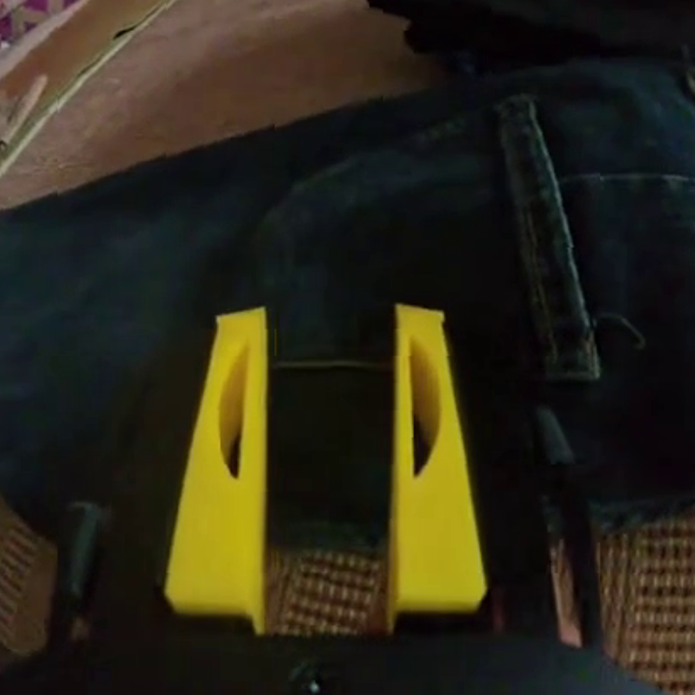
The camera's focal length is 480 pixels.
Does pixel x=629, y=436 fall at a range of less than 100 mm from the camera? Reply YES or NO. NO
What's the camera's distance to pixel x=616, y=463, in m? ~0.199 m
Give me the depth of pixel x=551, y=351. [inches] ~8.3 in
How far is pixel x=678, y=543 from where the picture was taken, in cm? ~20.7 cm
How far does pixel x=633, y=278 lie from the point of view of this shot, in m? ~0.207 m
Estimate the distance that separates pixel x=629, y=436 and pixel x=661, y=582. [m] ~0.087 m
